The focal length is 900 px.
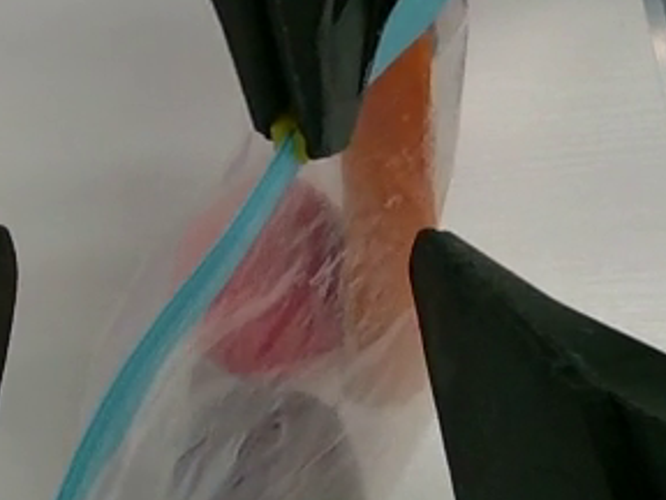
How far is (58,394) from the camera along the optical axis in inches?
17.98

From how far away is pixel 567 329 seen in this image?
0.107 m

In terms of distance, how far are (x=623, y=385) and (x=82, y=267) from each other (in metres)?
0.414

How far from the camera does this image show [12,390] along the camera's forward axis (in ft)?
1.500

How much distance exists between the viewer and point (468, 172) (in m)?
0.483

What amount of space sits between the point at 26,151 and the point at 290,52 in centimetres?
36.9

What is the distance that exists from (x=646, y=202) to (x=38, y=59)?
342mm

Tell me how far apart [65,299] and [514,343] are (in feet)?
1.294

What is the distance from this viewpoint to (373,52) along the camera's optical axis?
0.183m

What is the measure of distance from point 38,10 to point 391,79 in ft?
1.198

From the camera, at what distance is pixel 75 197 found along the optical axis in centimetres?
48.2

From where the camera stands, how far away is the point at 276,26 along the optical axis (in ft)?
0.514

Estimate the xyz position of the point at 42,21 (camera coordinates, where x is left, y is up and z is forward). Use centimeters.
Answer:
(17.2, 13.5, 51.0)

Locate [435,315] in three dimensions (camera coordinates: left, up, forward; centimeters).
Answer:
(-1.6, -1.0, 14.8)

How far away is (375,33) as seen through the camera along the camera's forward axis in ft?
0.592

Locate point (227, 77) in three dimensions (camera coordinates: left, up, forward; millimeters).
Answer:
(59, 97, 498)

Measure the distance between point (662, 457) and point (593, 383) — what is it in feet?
0.055

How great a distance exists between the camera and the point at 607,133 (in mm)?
487
